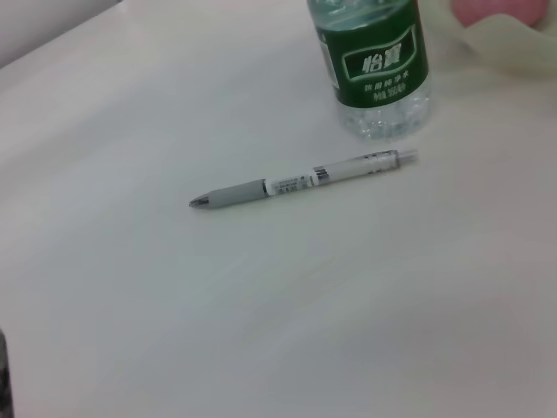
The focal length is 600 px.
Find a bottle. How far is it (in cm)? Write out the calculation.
Location: (372, 39)
Edge pixels: (329, 73), (425, 56)
Size in the image = √((425 - 329)² + (73 - 56)²) = 97 px
True size ≈ 5.7 cm
Distance from the camera = focal length · true size / size in the image = 600 · 5.7 / 97 = 35.3 cm
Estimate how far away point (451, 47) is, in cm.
43.6
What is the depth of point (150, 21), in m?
0.67
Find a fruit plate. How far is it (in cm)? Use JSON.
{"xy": [507, 44], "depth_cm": 35.3}
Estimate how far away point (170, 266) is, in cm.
38.3
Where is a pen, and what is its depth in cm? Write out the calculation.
Location: (372, 164)
Edge pixels: (190, 205), (417, 153)
Size in the image = √((417 - 190)² + (205 - 153)²) = 233 px
True size ≈ 15.1 cm
Distance from the camera = focal length · true size / size in the image = 600 · 15.1 / 233 = 38.9 cm
